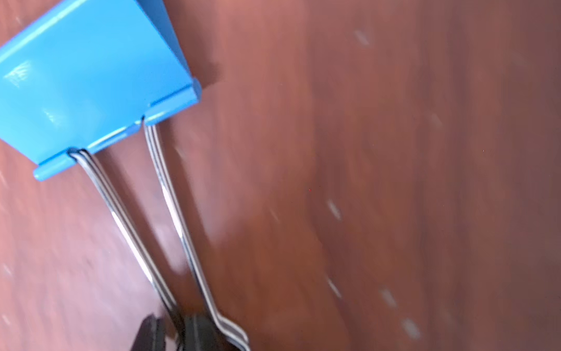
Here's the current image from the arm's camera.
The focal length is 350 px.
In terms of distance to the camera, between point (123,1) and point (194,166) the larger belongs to point (194,166).
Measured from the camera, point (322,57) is 8 cm away.
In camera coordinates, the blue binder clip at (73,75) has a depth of 7 cm.
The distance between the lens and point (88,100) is 7 cm.
